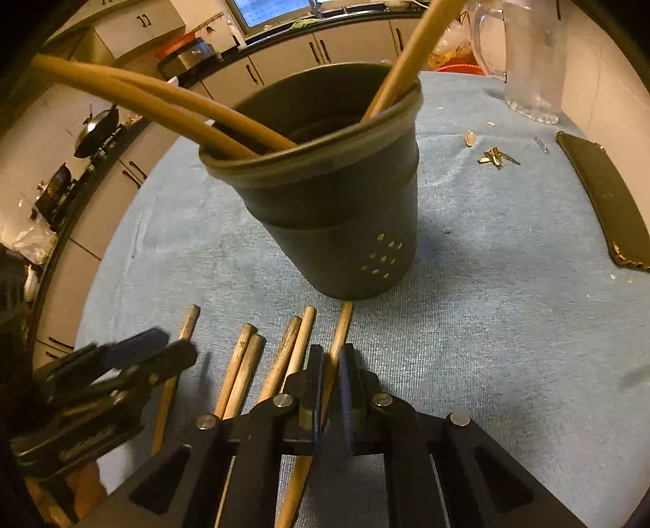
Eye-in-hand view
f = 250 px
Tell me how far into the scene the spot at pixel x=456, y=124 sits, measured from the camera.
6.6 inches

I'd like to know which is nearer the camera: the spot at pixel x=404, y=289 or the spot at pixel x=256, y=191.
The spot at pixel x=256, y=191

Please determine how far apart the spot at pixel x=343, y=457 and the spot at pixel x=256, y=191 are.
4.6 inches

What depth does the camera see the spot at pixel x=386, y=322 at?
4.7 inches

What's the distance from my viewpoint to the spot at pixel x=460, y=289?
4.5 inches

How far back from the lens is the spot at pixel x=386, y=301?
4.9 inches

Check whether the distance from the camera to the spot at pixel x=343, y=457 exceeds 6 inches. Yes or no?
No

